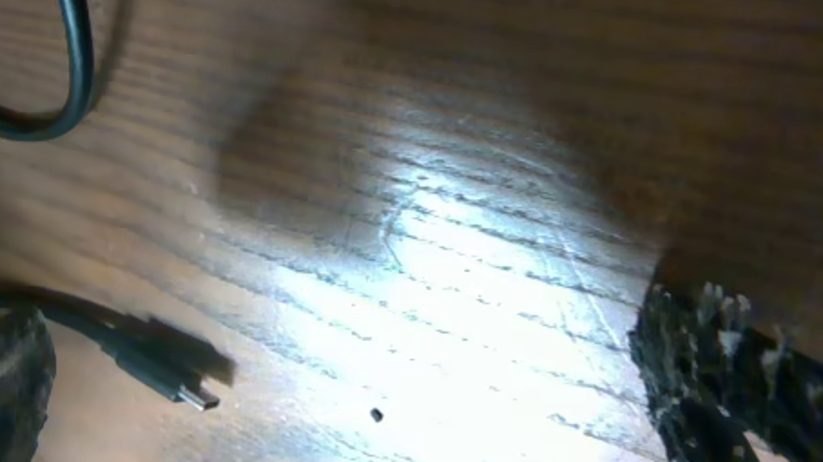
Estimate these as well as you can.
How far ahead, along the approach direction, is the loose plug at (149, 361) from the gripper fingers? 34 millimetres
Left/right offset of the loose plug at (149, 361) with respect to the end effector? left by 43 millimetres
